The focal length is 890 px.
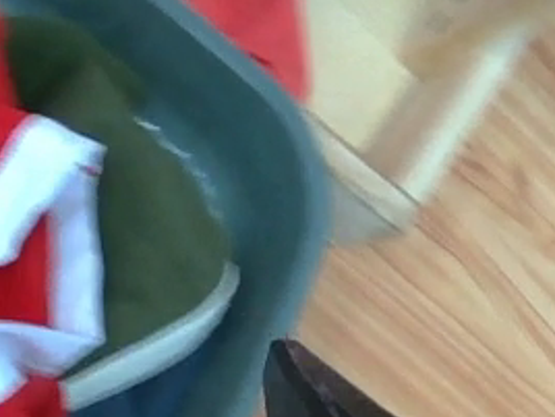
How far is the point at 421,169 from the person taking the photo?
1.296ft

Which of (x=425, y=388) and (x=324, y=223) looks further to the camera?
(x=425, y=388)

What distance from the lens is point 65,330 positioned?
0.902 feet

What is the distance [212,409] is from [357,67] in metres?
0.193

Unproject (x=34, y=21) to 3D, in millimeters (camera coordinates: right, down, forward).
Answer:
(-98, -75, 350)

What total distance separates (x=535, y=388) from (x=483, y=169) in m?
0.113

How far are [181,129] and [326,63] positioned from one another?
0.299 feet

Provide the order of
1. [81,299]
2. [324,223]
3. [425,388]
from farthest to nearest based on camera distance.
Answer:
[425,388] > [324,223] > [81,299]

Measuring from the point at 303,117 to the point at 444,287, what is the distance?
140 millimetres

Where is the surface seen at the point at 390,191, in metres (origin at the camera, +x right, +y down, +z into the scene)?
(0.045, -0.007, 0.384)

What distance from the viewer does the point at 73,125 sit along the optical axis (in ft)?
1.024

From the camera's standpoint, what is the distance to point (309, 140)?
360mm

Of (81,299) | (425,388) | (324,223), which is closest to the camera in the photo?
(81,299)

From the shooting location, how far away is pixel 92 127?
0.315 m

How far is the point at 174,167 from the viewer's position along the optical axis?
327 millimetres

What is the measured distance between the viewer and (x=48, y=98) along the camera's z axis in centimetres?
32.5

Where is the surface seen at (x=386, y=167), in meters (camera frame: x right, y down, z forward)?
(0.046, -0.018, 0.407)

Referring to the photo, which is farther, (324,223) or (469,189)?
(469,189)

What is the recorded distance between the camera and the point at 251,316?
353 millimetres

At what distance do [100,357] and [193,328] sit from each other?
0.039 metres

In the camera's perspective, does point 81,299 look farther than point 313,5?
No

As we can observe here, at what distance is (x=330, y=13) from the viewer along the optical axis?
44.6 centimetres

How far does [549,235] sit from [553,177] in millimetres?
31
